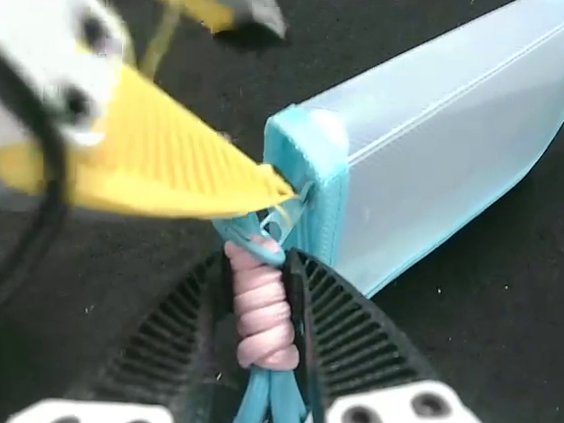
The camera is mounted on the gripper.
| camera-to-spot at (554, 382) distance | 23.3cm |
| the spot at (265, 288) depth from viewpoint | 12.1cm |
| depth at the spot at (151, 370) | 8.4cm |
